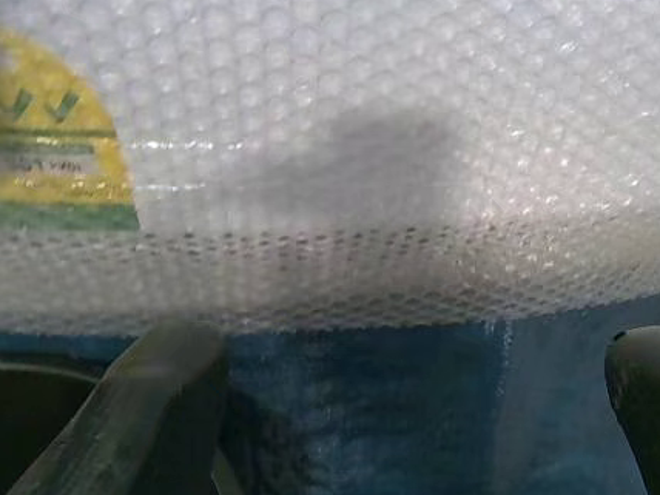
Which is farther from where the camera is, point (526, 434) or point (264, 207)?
point (526, 434)

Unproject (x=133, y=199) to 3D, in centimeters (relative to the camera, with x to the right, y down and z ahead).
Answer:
(-7.2, -1.7, 23.4)

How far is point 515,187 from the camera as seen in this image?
24.5cm

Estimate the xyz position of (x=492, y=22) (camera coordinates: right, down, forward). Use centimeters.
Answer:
(5.2, -7.1, 19.8)

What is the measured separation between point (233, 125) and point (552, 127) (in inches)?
4.55

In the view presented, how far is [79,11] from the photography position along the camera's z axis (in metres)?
0.188

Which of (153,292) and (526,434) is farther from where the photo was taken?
(526,434)

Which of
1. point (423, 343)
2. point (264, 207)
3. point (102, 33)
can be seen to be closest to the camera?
point (102, 33)

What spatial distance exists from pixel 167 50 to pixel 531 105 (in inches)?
4.90

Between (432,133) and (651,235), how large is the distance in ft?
0.417

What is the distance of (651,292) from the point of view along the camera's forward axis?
0.314 meters

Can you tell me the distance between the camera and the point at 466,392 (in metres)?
0.340

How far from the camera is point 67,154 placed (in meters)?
0.219

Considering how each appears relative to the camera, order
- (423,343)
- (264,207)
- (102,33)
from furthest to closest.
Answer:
(423,343) > (264,207) > (102,33)

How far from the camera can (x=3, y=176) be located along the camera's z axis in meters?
0.225

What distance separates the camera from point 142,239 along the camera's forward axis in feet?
0.822

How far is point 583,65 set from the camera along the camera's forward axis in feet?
0.696

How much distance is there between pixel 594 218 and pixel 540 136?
0.184 ft

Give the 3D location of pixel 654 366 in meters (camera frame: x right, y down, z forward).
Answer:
(0.045, 0.017, 0.082)

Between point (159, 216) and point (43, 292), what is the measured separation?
0.250 ft

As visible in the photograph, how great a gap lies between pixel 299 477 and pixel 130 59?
0.906 ft

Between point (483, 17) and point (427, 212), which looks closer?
point (483, 17)

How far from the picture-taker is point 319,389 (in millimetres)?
335
